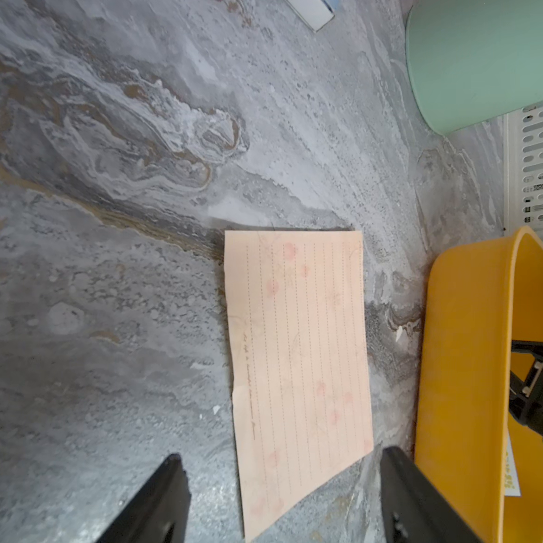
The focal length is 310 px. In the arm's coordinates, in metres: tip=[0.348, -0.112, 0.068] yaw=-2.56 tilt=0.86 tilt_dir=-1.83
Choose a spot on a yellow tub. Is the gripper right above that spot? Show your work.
Yellow tub: at (492, 302)
Spot straight below the gripper: (208, 417)
Offset right in the picture ≈ 0.187 m
Offset up in the picture ≈ 0.046 m
Picture right, in the arm's axes = (cos(yaw), sin(yaw)) = (cos(-2.56), sin(-2.56)) = (-0.836, -0.549)
Picture up, in the arm's axes = (-sin(yaw), cos(yaw)) = (0.549, -0.836)
Move = offset right × picture right + offset up × picture up = 0.187 × (-0.836, -0.549) + 0.046 × (0.549, -0.836) = (-0.131, -0.141) m
Goal = tip + move = (0.348, -0.112) + (-0.131, -0.141) = (0.217, -0.253) m
Length of the move = √((-0.131)² + (-0.141)²) = 0.192 m
Lined up (within 0.02 m)? 0.192 ≥ 0.02, so no
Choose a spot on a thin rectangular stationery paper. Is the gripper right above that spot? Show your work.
Thin rectangular stationery paper: at (294, 275)
Spot straight below the gripper: (208, 417)
Offset right in the picture ≈ 0.048 m
Offset up in the picture ≈ 0.060 m
Picture right, in the arm's axes = (cos(yaw), sin(yaw)) = (cos(-2.56), sin(-2.56)) = (-0.836, -0.549)
Picture up, in the arm's axes = (-sin(yaw), cos(yaw)) = (0.549, -0.836)
Move = offset right × picture right + offset up × picture up = 0.048 × (-0.836, -0.549) + 0.060 × (0.549, -0.836) = (-0.007, -0.077) m
Goal = tip + move = (0.348, -0.112) + (-0.007, -0.077) = (0.341, -0.189) m
Length of the move = √((-0.007)² + (-0.077)²) = 0.077 m
Lined up (within 0.02 m)? 0.077 ≥ 0.02, so no
